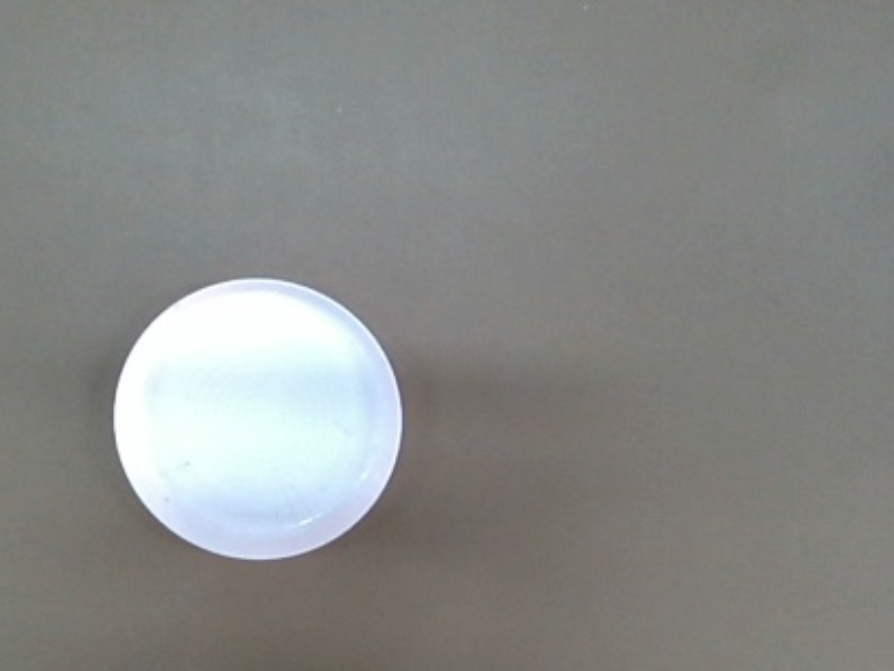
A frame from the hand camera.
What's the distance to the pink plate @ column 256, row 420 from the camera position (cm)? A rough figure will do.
Looks like 56 centimetres.
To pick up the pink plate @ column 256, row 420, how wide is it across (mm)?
It measures about 184 millimetres.
